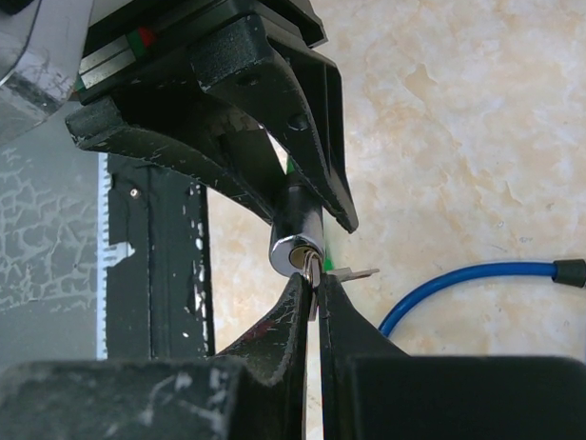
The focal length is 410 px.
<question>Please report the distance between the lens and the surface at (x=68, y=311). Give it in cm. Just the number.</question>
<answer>47.6</answer>
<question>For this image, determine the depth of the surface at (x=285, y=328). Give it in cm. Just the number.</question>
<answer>9.3</answer>
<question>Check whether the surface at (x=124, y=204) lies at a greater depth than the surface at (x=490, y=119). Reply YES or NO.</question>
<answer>YES.</answer>
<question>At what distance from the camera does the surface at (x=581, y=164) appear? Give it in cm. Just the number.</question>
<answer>35.3</answer>
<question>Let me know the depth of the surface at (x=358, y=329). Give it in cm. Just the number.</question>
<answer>9.1</answer>
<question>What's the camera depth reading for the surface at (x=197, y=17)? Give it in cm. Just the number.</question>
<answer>11.0</answer>
